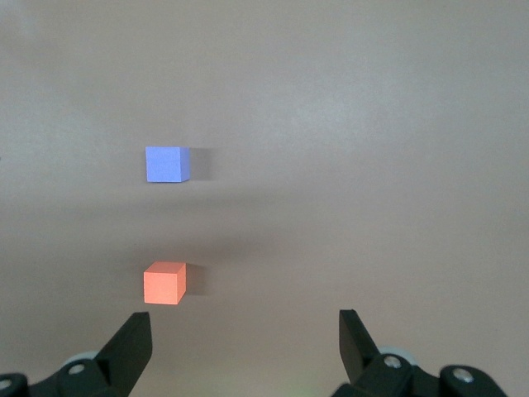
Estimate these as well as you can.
Tell me how wide the purple block near (x=167, y=164) is. Use inches. Reply in plain English. Best guess: 2.9 inches.
For the log: distance between the purple block near (x=167, y=164) and the orange block near (x=165, y=283) (inches)? Reply in plain English. Roughly 8.6 inches in a straight line.
